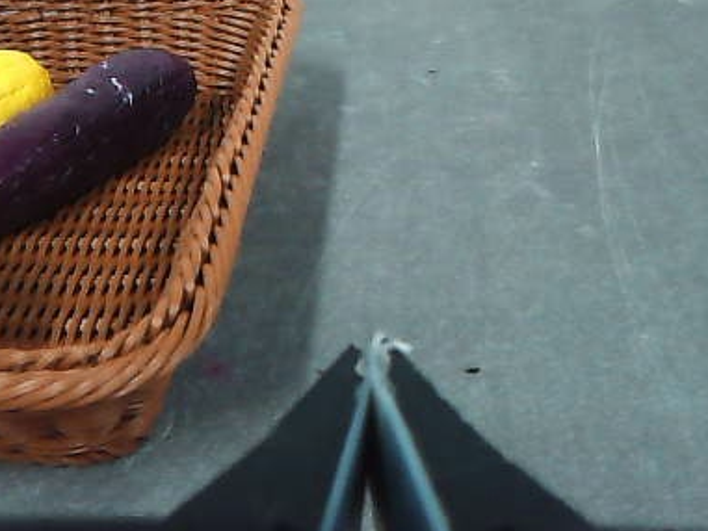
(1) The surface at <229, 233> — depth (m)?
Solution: about 0.252 m
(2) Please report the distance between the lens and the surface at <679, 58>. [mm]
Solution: about 488 mm
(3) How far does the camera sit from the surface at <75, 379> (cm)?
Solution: about 20.8 cm
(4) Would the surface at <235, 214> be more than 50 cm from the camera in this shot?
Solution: no
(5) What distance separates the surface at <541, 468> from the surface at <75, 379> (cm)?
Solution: about 14.0 cm
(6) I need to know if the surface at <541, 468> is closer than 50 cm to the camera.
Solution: yes
